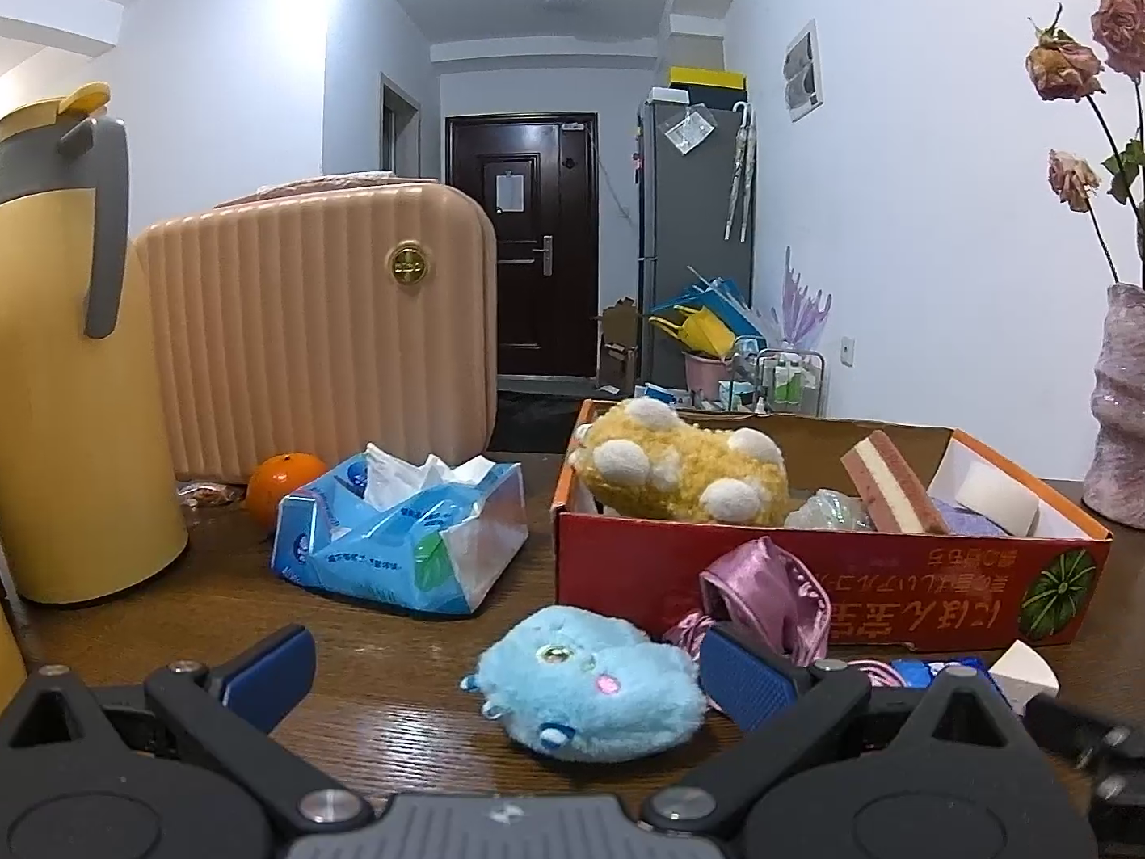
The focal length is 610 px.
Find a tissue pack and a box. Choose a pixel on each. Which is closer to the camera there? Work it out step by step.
Tissue pack: at (438, 549), depth ~ 30.2 cm
Box: at (918, 592), depth ~ 24.2 cm
Depths: 24.2 < 30.2
Closer: box
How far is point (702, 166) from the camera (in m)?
2.546
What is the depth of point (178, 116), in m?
2.264
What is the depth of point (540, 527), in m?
0.415
